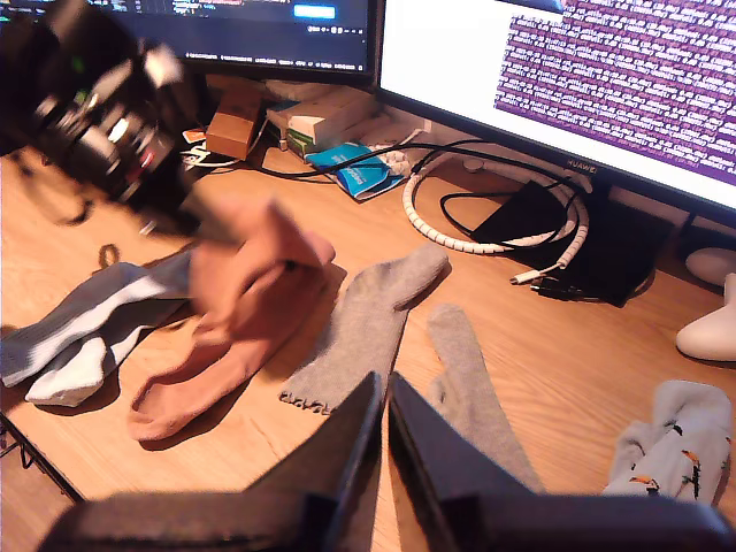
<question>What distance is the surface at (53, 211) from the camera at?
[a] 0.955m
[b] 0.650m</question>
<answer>[b]</answer>
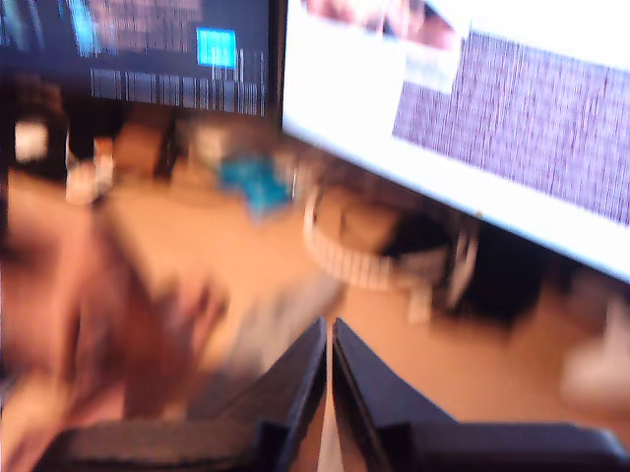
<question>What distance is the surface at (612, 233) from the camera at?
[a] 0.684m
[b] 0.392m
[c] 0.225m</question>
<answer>[b]</answer>
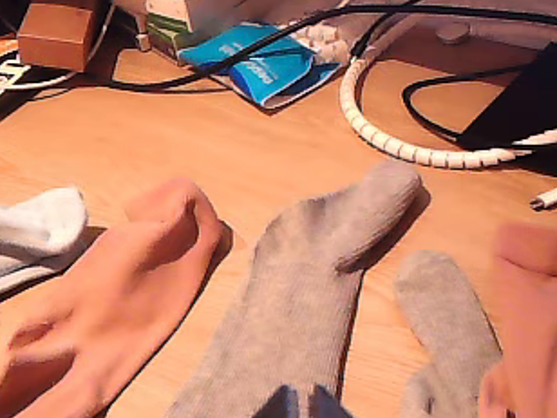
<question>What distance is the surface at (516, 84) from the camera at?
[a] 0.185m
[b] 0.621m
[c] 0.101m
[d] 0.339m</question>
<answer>[b]</answer>
